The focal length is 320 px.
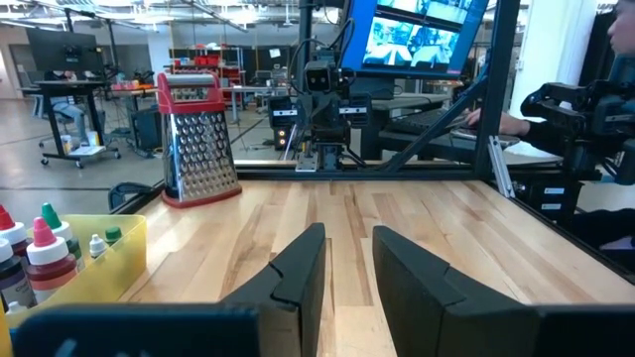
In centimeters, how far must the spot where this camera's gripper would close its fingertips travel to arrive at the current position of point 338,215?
32.5

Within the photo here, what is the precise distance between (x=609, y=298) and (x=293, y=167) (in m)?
0.463

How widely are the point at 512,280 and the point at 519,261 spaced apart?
0.038 meters

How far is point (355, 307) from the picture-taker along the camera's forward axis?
0.952ft

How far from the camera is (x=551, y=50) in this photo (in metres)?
2.089

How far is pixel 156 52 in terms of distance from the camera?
3.479 metres

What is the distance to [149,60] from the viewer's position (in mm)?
3520

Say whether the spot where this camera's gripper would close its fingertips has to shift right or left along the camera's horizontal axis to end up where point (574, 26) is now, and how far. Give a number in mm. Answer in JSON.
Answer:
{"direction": "right", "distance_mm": 1540}

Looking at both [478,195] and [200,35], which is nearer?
[478,195]

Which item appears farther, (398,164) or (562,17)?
(562,17)

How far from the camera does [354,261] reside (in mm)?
349

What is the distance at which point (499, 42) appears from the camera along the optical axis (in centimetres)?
59.4

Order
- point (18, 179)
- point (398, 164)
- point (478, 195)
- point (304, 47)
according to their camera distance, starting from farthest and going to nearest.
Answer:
point (18, 179) → point (398, 164) → point (304, 47) → point (478, 195)

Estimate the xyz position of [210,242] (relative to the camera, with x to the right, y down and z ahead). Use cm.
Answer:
(-12.9, 7.2, 37.9)

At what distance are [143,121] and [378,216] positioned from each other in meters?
3.197

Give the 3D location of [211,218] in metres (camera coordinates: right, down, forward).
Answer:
(-0.144, 0.049, 0.426)

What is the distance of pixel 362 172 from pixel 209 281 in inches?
13.29

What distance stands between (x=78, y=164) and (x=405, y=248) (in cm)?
334.3

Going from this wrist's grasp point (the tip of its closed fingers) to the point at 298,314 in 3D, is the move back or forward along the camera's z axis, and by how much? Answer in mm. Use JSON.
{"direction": "back", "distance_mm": 53}

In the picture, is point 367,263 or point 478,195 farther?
point 478,195

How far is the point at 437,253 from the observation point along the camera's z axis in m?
0.360

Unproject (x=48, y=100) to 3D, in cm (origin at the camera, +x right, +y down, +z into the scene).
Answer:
(-234.0, -69.8, 273.1)

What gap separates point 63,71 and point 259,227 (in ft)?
11.326

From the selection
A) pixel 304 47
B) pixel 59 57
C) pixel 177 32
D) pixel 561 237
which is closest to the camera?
pixel 561 237

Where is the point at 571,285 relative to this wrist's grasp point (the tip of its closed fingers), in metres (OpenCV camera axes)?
(0.237, 0.083, 0.204)

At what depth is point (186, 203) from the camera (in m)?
0.472

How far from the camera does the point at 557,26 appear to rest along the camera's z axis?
205.3 centimetres
